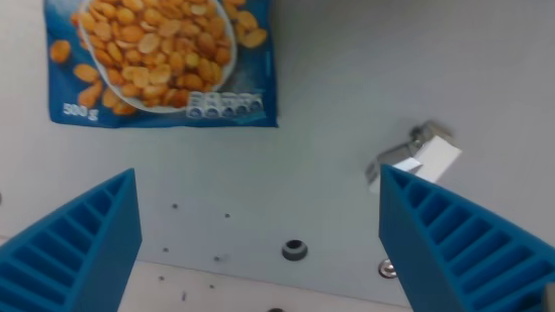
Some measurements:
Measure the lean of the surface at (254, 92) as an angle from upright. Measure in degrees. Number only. 76
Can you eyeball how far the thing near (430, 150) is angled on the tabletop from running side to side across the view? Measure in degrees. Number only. 38
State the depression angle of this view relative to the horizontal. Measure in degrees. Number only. 64
